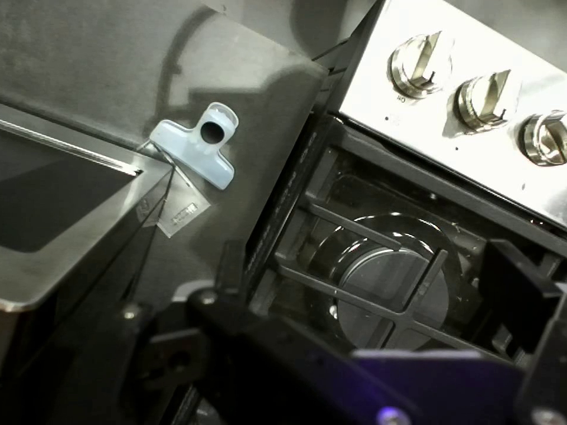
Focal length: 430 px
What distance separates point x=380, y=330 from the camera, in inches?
16.7 in
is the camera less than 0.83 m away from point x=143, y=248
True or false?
true
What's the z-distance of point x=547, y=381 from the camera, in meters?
0.078 m
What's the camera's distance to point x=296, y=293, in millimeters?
446 mm
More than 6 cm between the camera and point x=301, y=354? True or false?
true
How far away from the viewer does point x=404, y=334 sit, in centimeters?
42.7 cm
